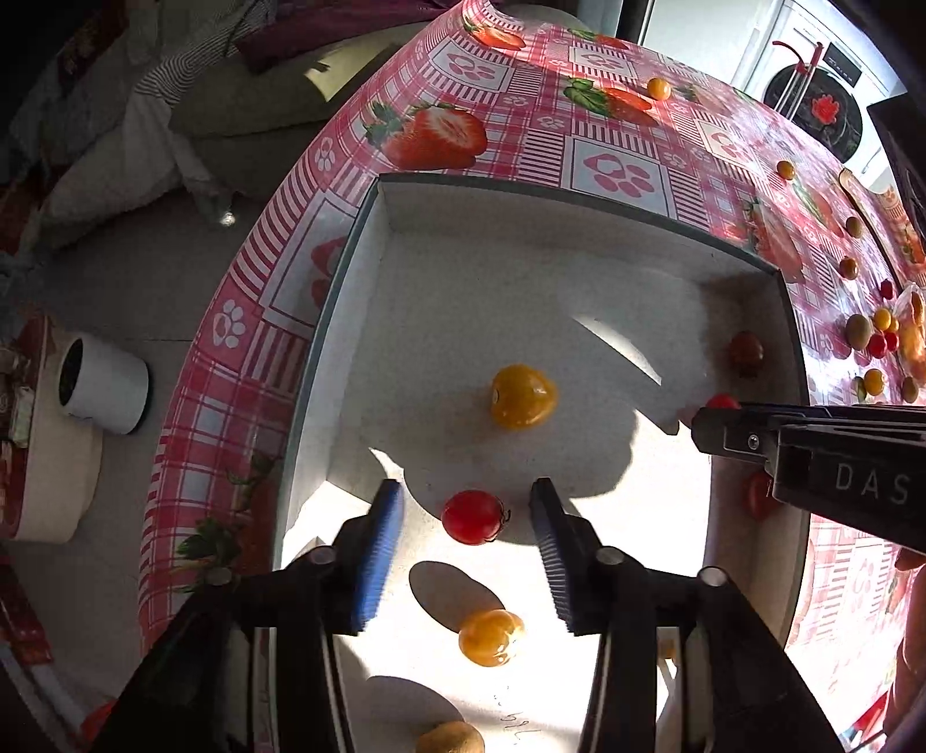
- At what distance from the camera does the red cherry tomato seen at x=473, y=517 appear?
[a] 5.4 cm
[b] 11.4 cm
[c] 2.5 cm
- [b]
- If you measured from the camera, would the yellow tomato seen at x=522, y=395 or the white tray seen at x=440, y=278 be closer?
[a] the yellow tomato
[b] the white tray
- [a]
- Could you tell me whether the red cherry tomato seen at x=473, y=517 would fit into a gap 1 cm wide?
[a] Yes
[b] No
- [b]
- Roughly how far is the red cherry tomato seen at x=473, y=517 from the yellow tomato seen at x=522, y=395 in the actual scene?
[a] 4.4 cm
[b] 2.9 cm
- [a]
